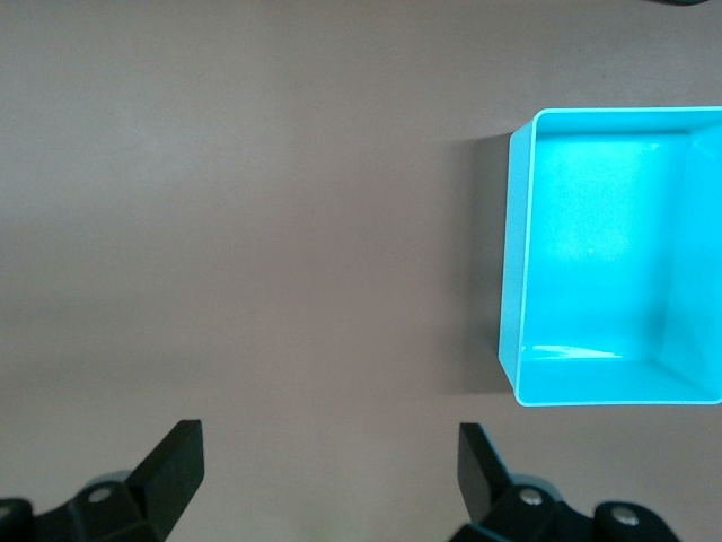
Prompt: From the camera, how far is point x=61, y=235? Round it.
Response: Depth: 50 centimetres.

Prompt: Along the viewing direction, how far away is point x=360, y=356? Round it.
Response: About 53 centimetres.

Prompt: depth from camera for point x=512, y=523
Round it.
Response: Maybe 10 centimetres.

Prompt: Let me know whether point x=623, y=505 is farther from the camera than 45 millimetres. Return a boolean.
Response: true

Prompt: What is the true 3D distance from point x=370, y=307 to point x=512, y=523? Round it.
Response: My estimate is 42 centimetres.

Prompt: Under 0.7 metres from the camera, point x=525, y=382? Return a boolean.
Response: true

